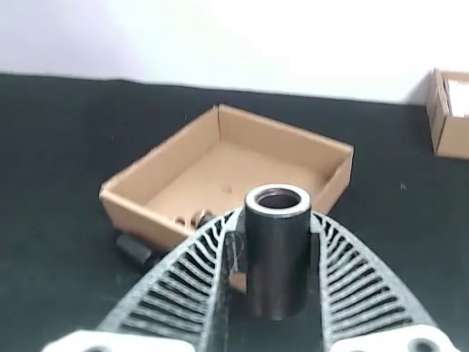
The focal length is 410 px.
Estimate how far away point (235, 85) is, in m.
0.57
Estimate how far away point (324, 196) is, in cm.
35.2
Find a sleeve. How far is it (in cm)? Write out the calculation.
Location: (277, 258)
Edges: (277, 184), (277, 319)
Apparent size = 319 - 184 = 135 px
Physical size ~ 4.1 cm
Depth = focal length * physical size / apparent size = 410 * 4.1 / 135 = 12.5 cm
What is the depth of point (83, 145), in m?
0.49
